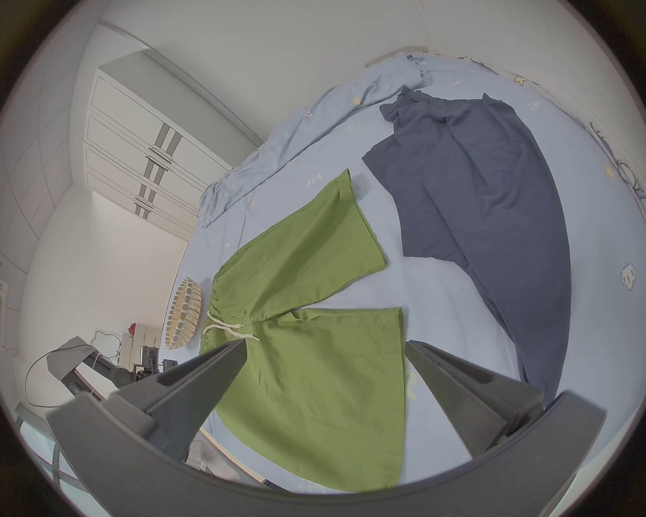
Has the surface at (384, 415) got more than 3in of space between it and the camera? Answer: yes
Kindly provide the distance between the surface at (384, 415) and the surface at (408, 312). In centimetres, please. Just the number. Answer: 12.8
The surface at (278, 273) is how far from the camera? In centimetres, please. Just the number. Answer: 30.9
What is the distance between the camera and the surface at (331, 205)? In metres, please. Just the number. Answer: 0.309
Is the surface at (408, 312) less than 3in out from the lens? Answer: no
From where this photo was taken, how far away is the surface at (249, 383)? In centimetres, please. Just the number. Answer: 27.6
